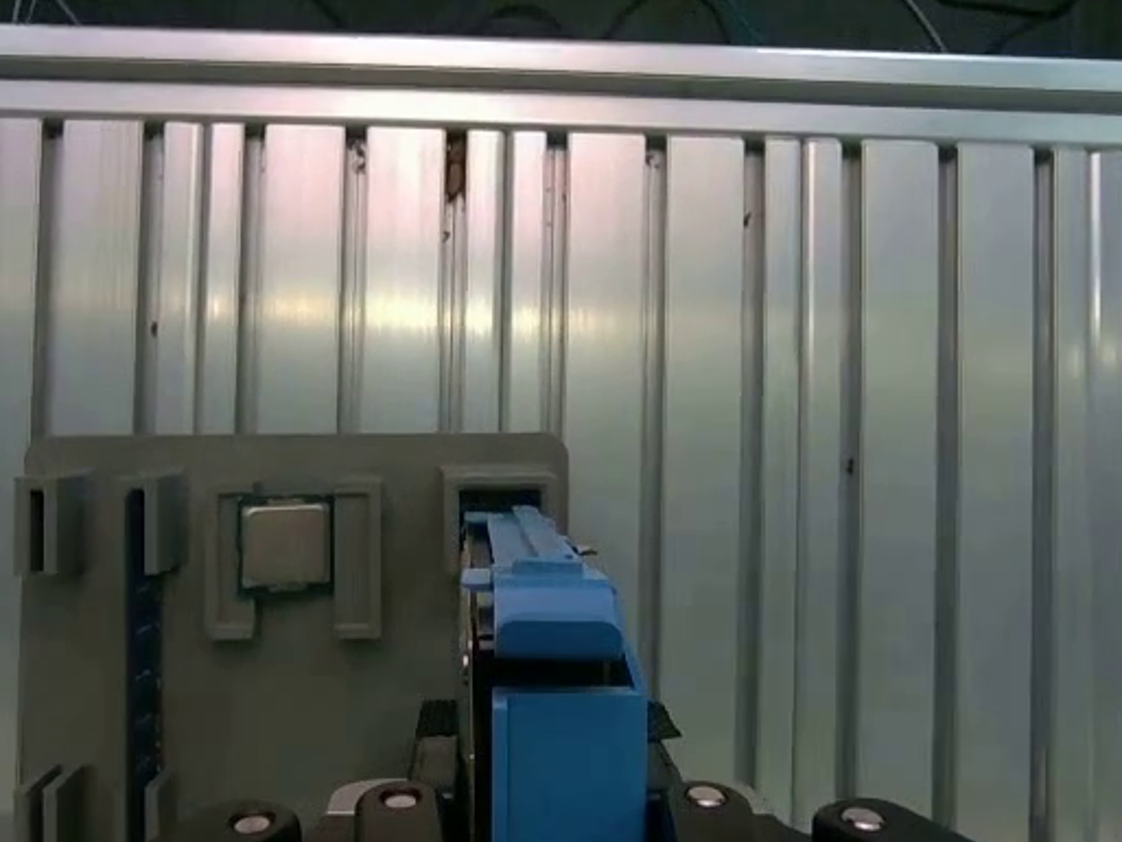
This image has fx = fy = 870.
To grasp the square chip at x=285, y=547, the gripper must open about 3.3 cm.
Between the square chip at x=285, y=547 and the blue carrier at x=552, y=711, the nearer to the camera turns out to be the blue carrier.
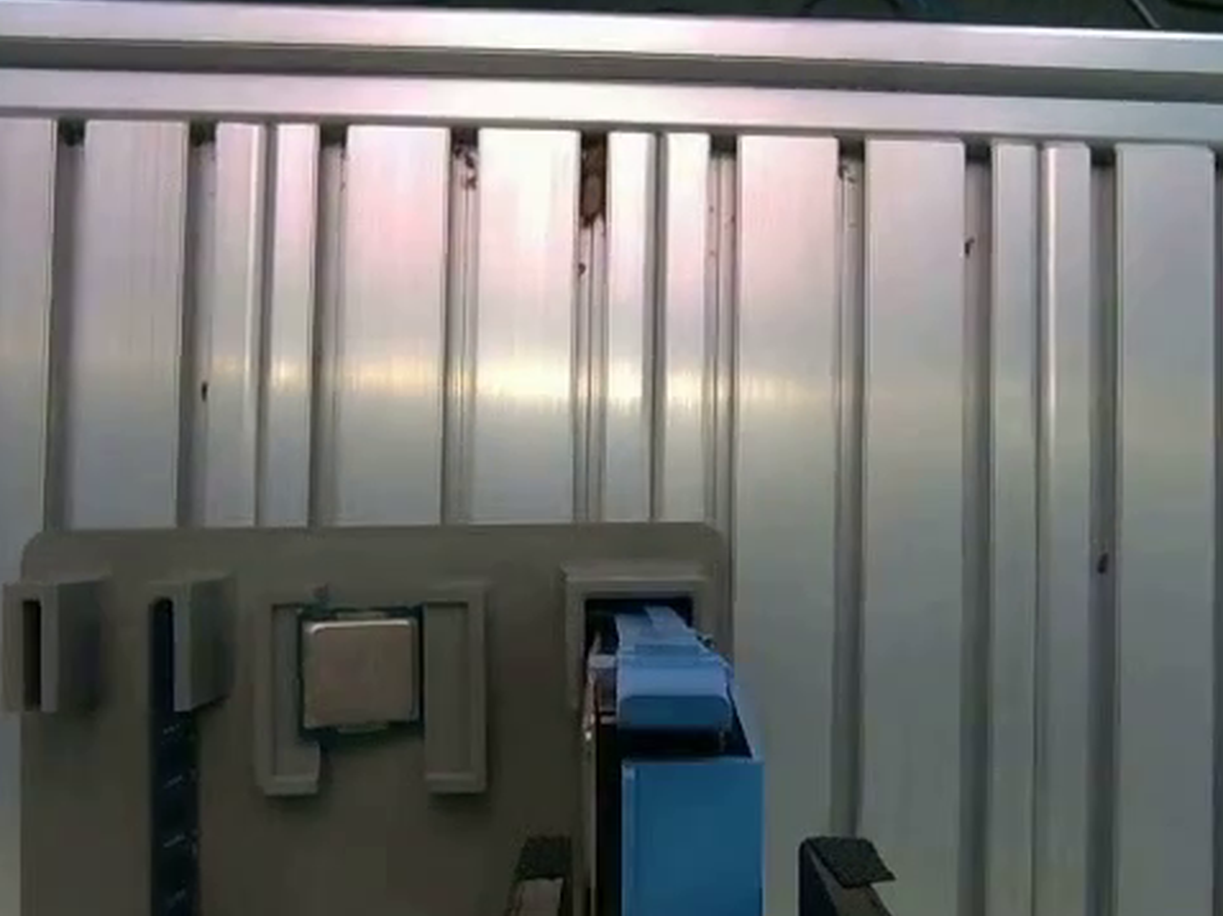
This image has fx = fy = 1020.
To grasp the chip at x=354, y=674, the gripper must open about 3.3 cm.
